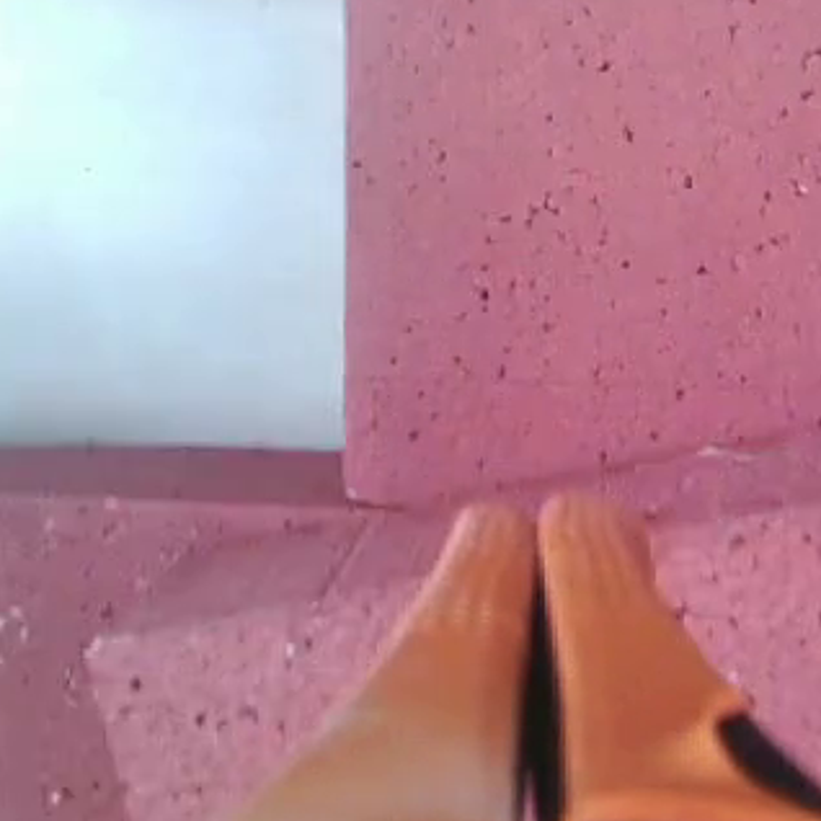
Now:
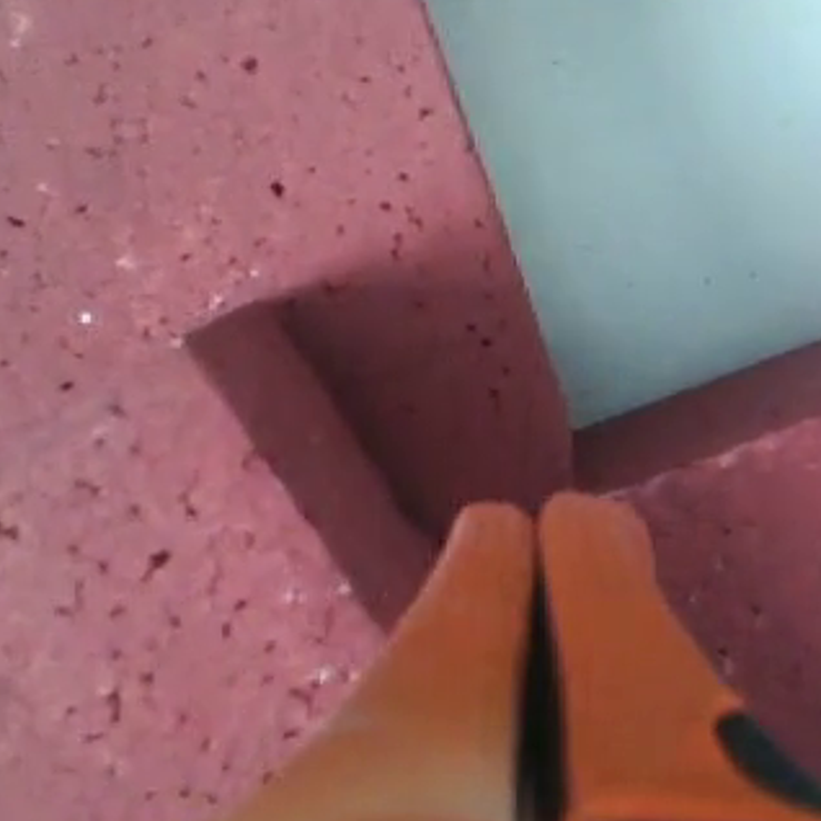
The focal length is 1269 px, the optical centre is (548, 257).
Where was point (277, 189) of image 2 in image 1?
out of view
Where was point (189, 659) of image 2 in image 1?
out of view
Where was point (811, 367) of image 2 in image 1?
out of view
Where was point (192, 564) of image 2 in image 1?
out of view
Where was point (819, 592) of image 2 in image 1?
out of view
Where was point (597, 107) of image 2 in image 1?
out of view
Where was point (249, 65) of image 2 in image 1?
out of view
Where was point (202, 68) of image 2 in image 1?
out of view
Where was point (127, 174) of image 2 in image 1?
out of view
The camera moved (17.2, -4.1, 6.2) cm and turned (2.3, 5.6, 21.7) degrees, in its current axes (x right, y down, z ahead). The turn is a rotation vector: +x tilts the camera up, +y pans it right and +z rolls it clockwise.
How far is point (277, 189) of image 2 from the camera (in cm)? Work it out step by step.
Same point in image 1: out of view, so can't triangulate
Depth ≈ 18.9 cm
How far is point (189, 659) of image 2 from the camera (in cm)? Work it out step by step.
Same point in image 1: out of view, so can't triangulate
Depth ≈ 14.0 cm
